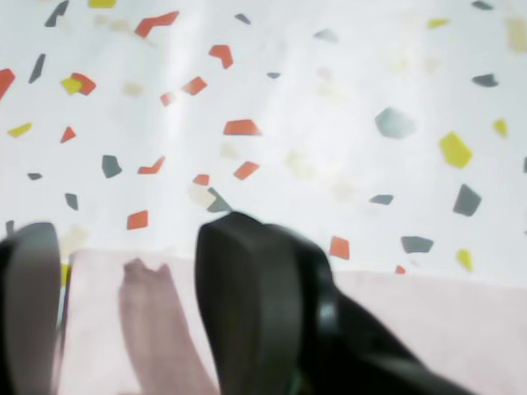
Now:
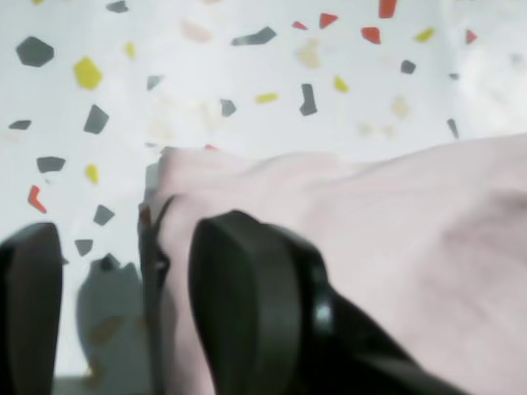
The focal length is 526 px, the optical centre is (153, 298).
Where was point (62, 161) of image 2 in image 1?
[429, 243]
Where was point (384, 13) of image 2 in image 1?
out of view
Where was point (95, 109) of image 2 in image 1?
[465, 189]
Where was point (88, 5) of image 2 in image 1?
[452, 77]
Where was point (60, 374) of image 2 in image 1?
out of view
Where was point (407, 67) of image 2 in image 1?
out of view
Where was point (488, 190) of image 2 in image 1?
out of view
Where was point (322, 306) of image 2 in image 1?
on the gripper
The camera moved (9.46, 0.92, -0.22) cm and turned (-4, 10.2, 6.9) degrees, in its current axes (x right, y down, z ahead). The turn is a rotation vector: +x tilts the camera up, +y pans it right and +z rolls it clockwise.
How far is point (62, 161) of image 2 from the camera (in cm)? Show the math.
Same point in image 1: (429, 243)
Lens distortion: small
With the camera's turn undone = (429, 243) rotated by (4, -10.2, -6.9) degrees = (311, 185)
Disparity in x = 311 - 62 = 249 px
Pixels from centre = 311 - 153 = 158 px
Depth = (focal length * move right - pixels from centre * move ahead) / disparity = (526 * 9.46 - 158 * (-0.22)) / 249 = (4975.96 - (-34.76)) / 249 = 5010.72 / 249 = 20.1 cm
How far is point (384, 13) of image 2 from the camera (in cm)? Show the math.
Same point in image 1: out of view, so can't triangulate
Depth by eye ≈ 22.1 cm
